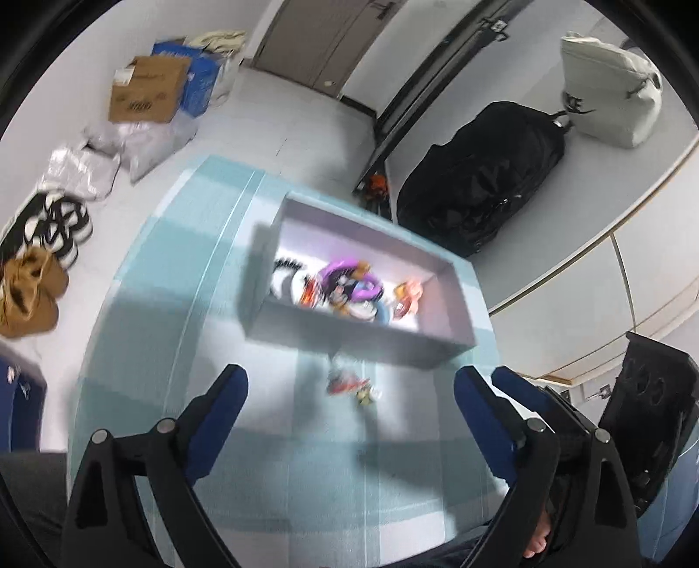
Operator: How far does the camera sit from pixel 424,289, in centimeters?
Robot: Roughly 29 cm from the viewpoint.
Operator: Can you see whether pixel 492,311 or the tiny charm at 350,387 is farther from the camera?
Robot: Pixel 492,311 is further away.
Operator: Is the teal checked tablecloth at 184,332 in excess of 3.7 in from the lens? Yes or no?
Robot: Yes.
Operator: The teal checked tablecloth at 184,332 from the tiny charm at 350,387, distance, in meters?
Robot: Just about 0.13 m.
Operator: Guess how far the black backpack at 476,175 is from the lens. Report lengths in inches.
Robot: The depth is 18 in.
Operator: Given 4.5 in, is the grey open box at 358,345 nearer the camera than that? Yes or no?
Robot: No.
